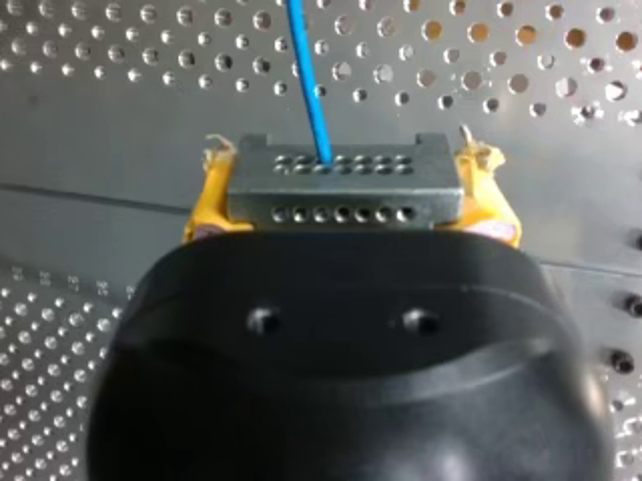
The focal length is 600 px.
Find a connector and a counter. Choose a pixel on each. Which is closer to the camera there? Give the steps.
Connector: at (340, 175), depth ~ 12.5 cm
Counter: at (550, 121), depth ~ 26.8 cm
Compare the depths: 12.5 < 26.8
Closer to the camera: connector
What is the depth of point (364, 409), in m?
0.067
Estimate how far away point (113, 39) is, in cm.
31.1
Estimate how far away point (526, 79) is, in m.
0.266
